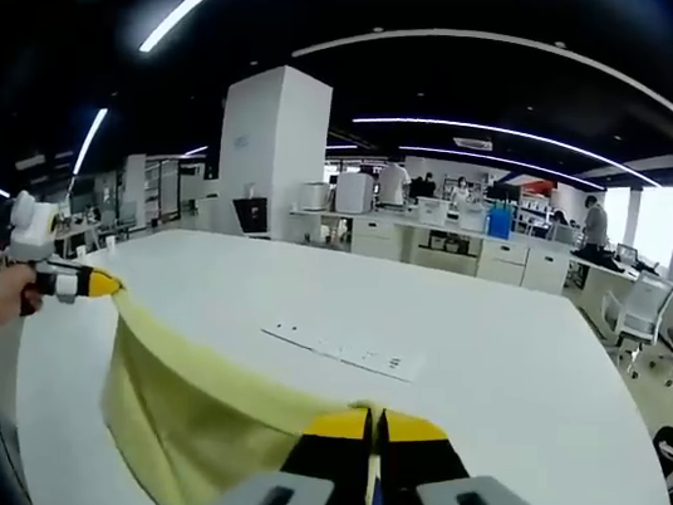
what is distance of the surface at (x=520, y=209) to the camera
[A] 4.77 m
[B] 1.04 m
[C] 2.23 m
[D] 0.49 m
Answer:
[A] 4.77 m
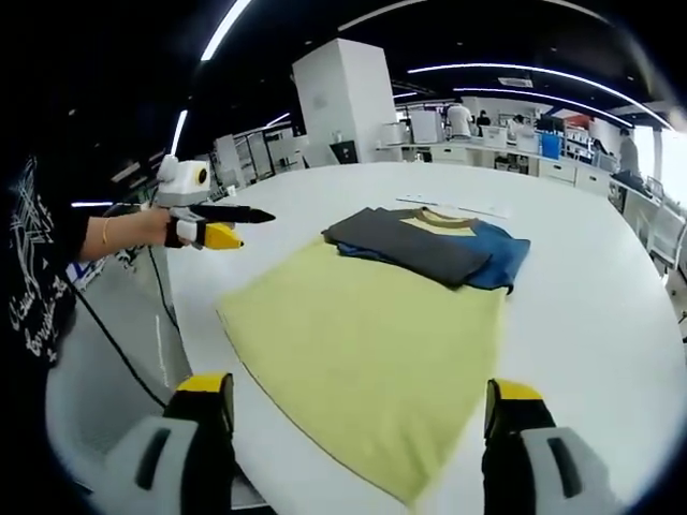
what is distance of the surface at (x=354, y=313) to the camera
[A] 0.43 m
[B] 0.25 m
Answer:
[B] 0.25 m
